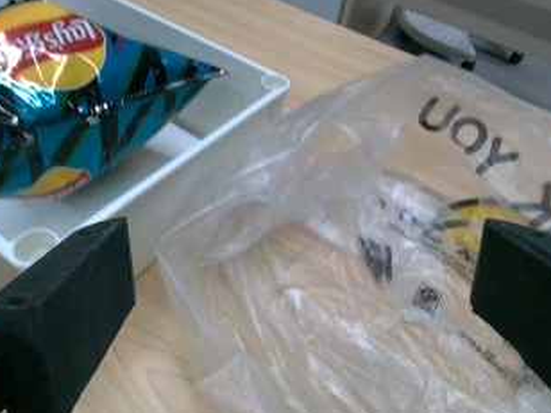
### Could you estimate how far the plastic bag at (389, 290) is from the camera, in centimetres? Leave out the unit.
25.1

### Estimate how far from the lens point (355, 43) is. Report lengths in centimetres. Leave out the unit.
49.0

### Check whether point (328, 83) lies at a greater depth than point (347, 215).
yes

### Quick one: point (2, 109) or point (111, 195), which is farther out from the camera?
point (111, 195)

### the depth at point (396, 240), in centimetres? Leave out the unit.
27.7

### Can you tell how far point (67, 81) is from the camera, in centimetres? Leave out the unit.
19.9

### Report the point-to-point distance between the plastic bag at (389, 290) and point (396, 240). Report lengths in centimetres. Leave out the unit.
4.2

